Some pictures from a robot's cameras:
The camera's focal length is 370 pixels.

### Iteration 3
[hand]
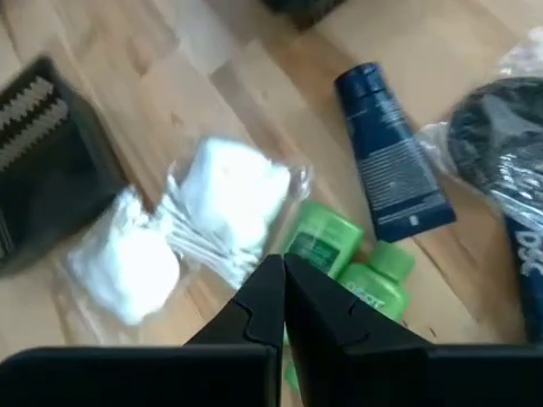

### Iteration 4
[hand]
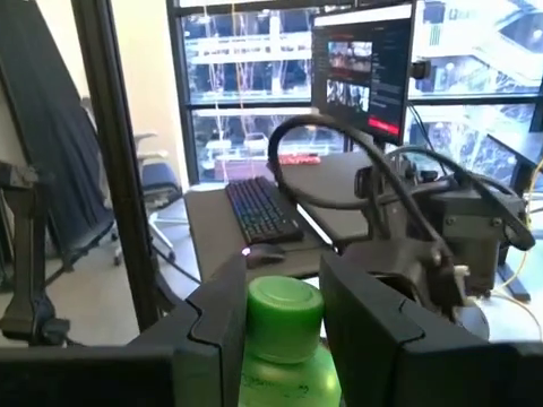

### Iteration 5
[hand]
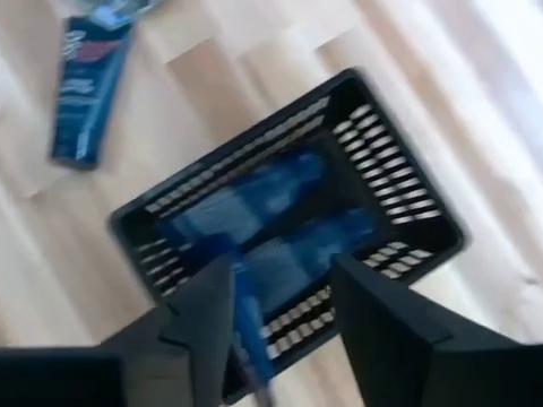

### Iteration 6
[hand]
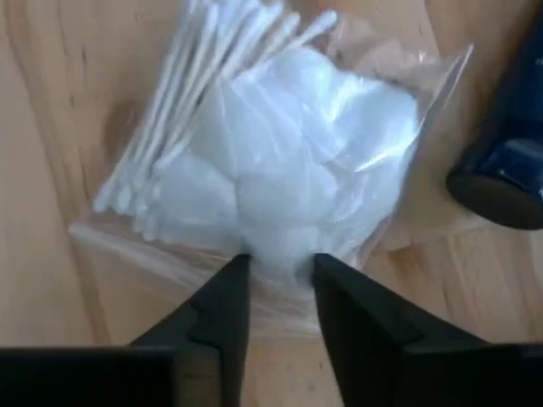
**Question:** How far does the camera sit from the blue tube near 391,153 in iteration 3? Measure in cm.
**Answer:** 21.0 cm from the camera.

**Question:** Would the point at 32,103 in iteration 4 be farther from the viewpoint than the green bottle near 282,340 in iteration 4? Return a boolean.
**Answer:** True

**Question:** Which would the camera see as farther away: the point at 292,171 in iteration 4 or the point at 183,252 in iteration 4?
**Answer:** The point at 183,252 in iteration 4 is the more distant one.

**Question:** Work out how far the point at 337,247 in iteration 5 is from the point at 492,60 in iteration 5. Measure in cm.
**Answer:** Straight line: 17.6 cm.

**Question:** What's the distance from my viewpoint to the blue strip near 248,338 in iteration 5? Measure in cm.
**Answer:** Its depth is about 18.7 cm.

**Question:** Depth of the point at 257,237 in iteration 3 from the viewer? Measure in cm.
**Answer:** I'd estimate 22.9 cm.

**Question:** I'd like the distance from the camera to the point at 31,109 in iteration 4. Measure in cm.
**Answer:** 227.8 cm from the camera.

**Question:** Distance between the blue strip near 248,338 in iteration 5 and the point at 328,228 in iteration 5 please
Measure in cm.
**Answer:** 7.6 cm

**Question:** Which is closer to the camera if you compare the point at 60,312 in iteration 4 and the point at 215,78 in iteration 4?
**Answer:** Pretty sure it's the point at 60,312 in iteration 4.

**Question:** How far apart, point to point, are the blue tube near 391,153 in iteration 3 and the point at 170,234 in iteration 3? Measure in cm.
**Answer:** Around 15.0 cm, point to point.

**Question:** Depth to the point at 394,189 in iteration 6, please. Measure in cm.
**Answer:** The depth is 11.1 cm.

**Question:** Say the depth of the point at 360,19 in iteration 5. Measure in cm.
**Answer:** Roughly 25.5 cm from the viewpoint.

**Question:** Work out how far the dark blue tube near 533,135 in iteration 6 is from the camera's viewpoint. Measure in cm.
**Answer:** I'd say 10.3 cm.

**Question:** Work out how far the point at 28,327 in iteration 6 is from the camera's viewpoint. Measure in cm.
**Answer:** Roughly 12.2 cm from the viewpoint.

